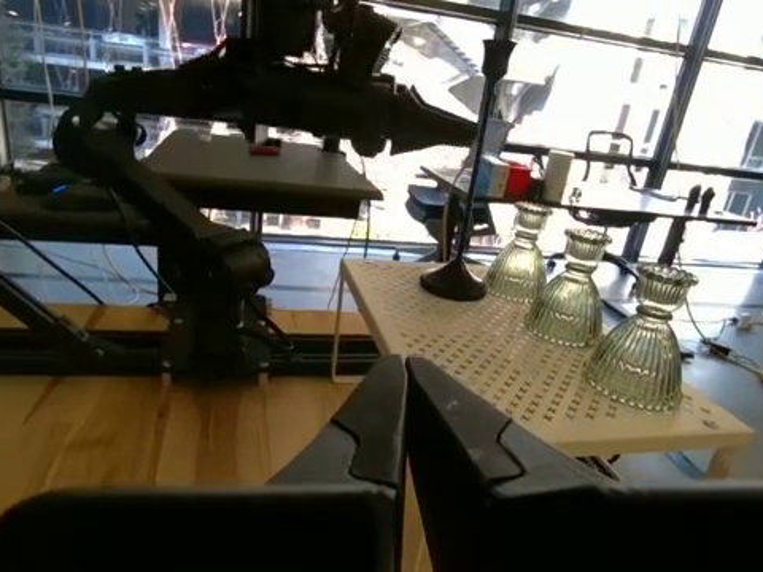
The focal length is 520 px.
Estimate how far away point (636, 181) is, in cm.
380.7
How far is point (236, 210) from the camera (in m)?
0.939
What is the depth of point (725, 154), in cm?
398.2
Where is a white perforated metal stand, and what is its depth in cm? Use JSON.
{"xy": [471, 336], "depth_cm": 42.9}
